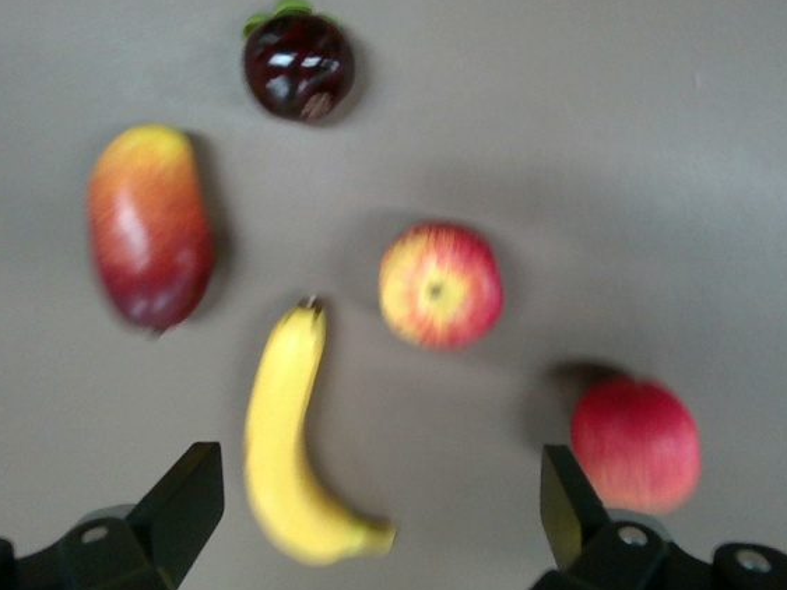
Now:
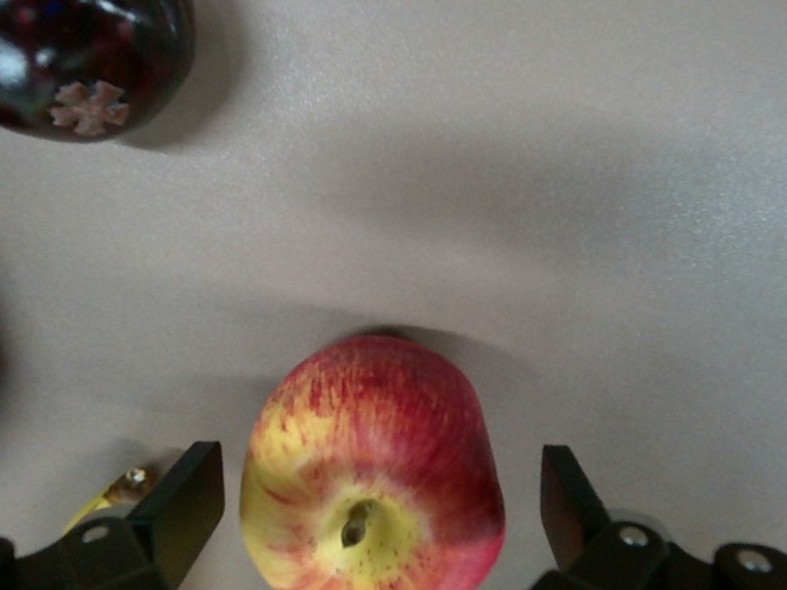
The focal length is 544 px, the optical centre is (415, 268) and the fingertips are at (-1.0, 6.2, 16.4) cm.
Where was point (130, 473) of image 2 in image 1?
[309, 295]
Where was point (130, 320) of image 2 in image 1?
[307, 218]
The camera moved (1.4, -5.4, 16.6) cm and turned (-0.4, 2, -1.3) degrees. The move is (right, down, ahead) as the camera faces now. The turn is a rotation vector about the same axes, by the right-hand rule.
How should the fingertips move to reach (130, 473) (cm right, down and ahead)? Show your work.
In image 1: (309, 295)
Lens distortion: small
Without the rotation = (309, 295) rotated by (0.4, -2, 1.3) degrees = (289, 289)
Disparity in y = 289 - 473 = -184 px
Pixels from centre = 289 - 268 = 21 px
Depth = (focal length · move down - pixels from centre · move ahead) / disparity = (544 · (-5.4) - 21 · 16.6) / (-184) = (-2937.6 - 348.6) / (-184) = -3286.2 / (-184) = 17.9 cm
Right of the camera = (x - centre x) · depth / focal length = (130 - 415) · 17.9 / 544 = -9.4 cm
Down from the camera = (y - centre y) · depth / focal length = (473 - 268) · 17.9 / 544 = 6.7 cm
From the fingertips = (right, down, depth) - fingertips = (-9.4, 6.7, 17.9) - (-1.0, 6.2, 16.4) = (-8.4, 0.5, 1.5) cm
Between the fingers? no
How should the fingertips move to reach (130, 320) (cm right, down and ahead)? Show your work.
In image 1: (307, 218)
Lens distortion: small
Without the rotation = (307, 218) rotated by (0.4, -2, 1.3) degrees = (288, 211)
Disparity in x = 288 - 130 = 158 px
Pixels from centre = 288 - 415 = -127 px
Depth = (focal length · move right - pixels from centre · move ahead) / disparity = (544 · 1.4 - (-127) · 16.6) / 158 = (761.6 - (-2108.2)) / 158 = 2869.8 / 158 = 18.2 cm
Right of the camera = (x - centre x) · depth / focal length = (130 - 415) · 18.2 / 544 = -9.5 cm
Down from the camera = (y - centre y) · depth / focal length = (320 - 268) · 18.2 / 544 = 1.7 cm
From the fingertips = (right, down, depth) - fingertips = (-9.5, 1.7, 18.2) - (-1.0, 6.2, 16.4) = (-8.5, -4.5, 1.8) cm
Between the fingers? no
